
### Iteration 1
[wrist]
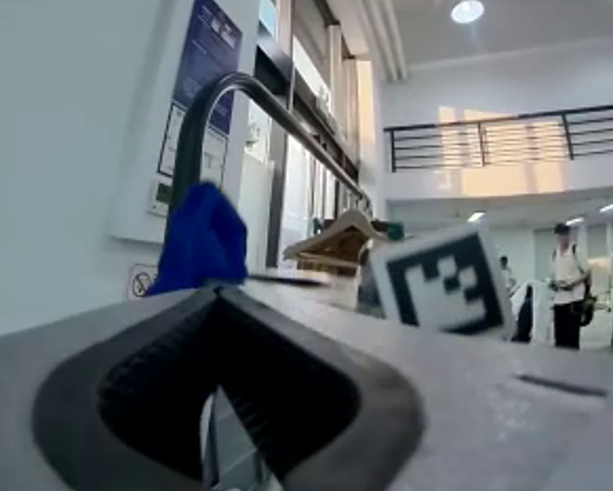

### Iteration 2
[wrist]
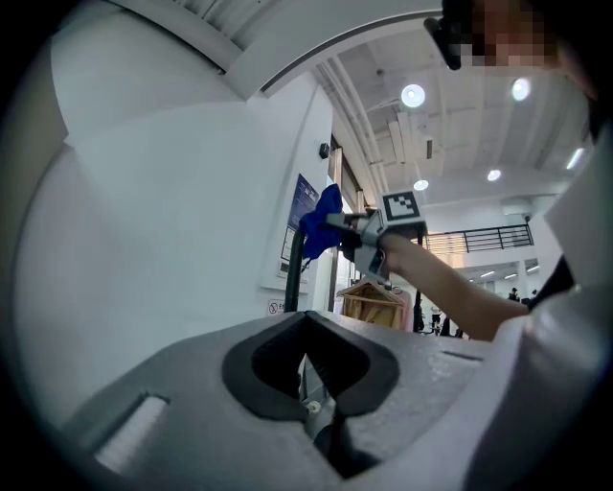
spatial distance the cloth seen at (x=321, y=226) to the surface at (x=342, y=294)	30.3 in
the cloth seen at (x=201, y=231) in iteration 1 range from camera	8.6 in
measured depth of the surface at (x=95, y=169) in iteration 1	23.8 in
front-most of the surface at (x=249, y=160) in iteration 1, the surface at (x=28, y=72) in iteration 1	the surface at (x=28, y=72) in iteration 1
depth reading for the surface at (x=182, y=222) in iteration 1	8.3 in
